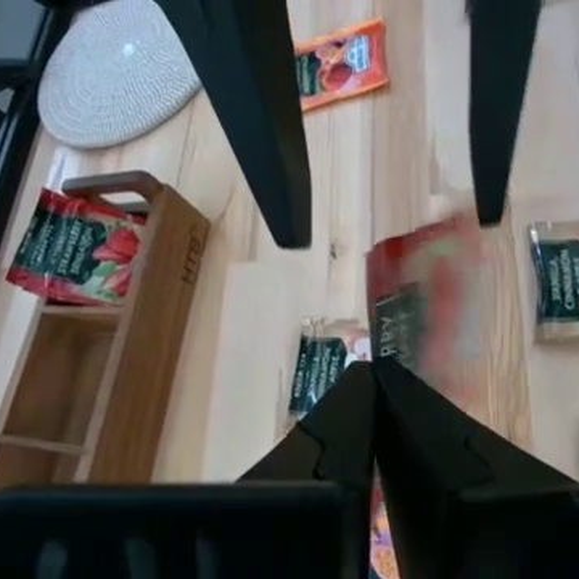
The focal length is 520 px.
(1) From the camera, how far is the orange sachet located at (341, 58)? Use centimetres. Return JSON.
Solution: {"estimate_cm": 37.1}
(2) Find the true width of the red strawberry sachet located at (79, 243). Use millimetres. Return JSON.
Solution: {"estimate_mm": 67}
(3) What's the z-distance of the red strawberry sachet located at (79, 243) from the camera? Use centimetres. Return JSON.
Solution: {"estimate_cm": 31.5}
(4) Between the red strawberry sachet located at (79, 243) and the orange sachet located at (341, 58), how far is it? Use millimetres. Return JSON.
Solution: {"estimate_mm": 219}
